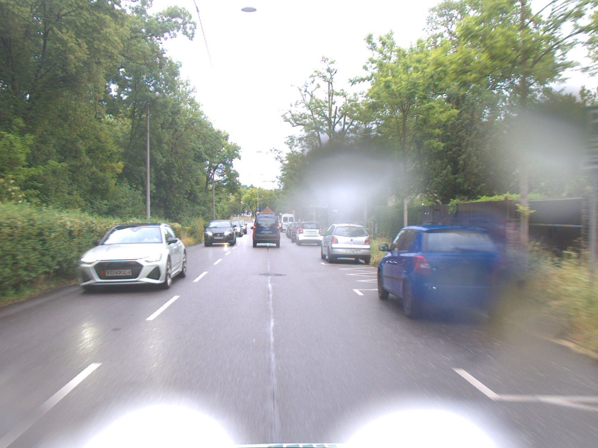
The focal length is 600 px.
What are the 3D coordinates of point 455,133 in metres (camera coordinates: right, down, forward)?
(7.77, -4.29, 30.14)

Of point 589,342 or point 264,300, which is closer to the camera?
point 589,342

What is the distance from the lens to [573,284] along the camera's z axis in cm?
897

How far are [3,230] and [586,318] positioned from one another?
9.76 metres

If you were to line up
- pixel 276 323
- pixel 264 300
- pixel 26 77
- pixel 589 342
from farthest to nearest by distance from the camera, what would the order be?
pixel 26 77 → pixel 264 300 → pixel 276 323 → pixel 589 342

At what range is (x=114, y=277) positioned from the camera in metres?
13.6

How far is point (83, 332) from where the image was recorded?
831 cm

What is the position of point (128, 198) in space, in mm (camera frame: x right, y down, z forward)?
(-13415, -1902, 47211)

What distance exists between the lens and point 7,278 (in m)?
11.6

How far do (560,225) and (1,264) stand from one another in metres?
15.3

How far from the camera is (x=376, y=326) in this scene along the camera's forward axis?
902 cm

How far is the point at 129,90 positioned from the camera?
5729 cm

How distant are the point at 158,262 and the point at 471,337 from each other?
7.32 meters

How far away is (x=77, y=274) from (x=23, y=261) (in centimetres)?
469

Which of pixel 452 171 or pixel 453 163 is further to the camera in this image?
pixel 453 163

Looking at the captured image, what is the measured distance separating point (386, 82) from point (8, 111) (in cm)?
1823

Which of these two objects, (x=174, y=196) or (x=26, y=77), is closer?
(x=26, y=77)

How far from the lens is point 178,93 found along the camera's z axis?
55.7m

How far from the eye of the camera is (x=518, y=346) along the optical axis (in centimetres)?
774

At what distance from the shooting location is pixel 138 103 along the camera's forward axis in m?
55.6

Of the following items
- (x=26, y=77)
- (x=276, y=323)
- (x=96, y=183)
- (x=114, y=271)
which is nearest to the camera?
(x=276, y=323)

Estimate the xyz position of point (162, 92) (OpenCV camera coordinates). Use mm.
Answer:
(-12431, -11409, 54455)

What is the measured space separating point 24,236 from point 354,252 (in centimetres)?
1319
